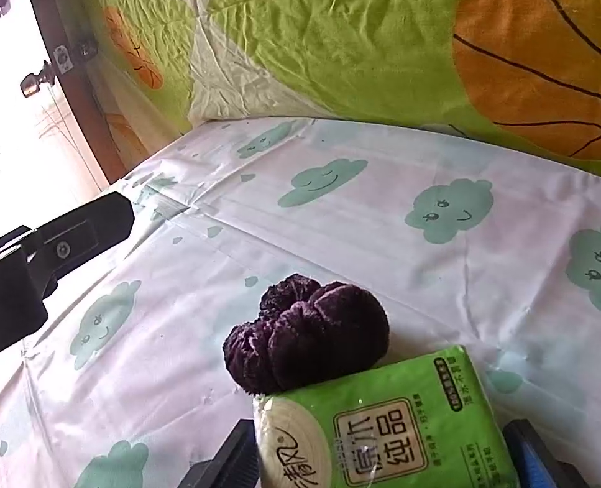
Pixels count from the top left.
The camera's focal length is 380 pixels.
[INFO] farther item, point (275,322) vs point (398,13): point (398,13)
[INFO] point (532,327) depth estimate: 129 mm
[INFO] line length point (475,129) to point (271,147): 179 mm
